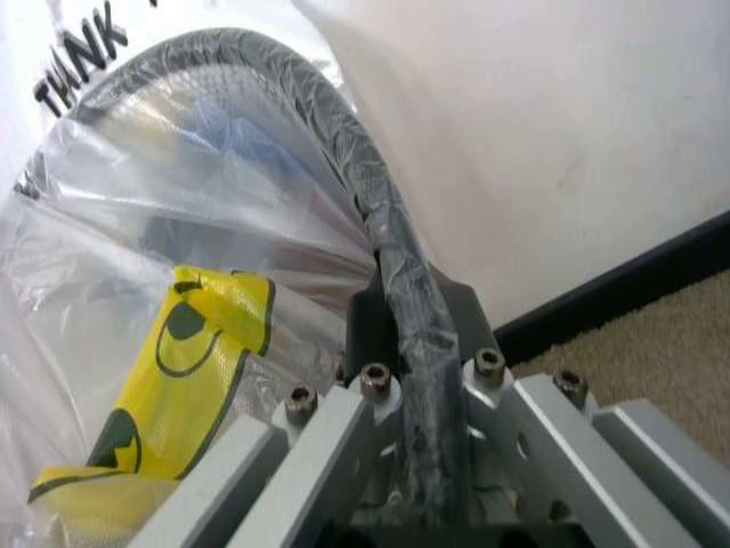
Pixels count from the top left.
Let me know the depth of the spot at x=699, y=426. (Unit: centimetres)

It's about 32.2 centimetres away.

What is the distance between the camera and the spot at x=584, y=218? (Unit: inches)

It's about 15.5 inches away.

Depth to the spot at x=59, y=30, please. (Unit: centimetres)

The camera is 31.5 centimetres from the spot at x=59, y=30.

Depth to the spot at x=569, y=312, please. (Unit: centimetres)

It's 43.4 centimetres away.

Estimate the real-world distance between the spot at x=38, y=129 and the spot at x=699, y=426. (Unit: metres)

~0.657 metres

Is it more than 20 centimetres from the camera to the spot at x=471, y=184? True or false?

true

